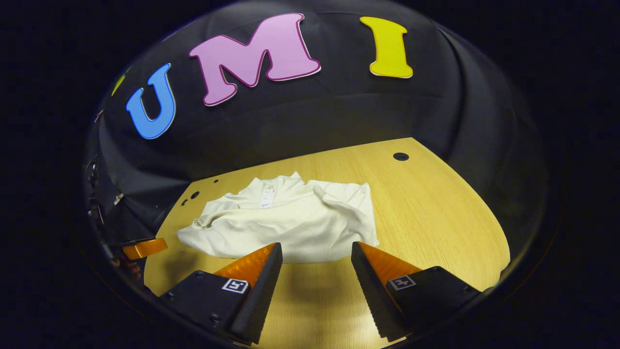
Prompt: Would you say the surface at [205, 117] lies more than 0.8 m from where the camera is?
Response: no

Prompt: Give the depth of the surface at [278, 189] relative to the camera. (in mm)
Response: About 444 mm from the camera.

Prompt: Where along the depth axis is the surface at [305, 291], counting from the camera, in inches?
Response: About 7.7 in from the camera.

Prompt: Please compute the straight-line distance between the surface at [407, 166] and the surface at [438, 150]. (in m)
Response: About 0.358 m.

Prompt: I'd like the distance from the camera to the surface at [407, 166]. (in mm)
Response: Looks like 403 mm.

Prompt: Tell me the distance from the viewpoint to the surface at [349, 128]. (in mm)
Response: Looks like 522 mm.

